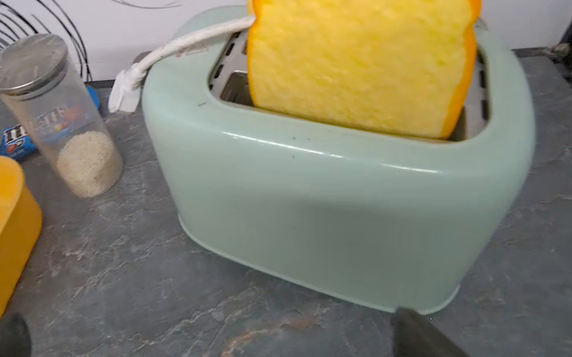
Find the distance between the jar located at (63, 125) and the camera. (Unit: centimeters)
Approx. 29.4cm.
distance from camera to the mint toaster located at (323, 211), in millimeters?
Approx. 229mm.
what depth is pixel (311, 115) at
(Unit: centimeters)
Approx. 22.1cm.
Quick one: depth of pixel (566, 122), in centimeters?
Approx. 41.7cm.
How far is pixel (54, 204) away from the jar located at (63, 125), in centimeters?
Approx. 11.4cm.
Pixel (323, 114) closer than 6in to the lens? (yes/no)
No.
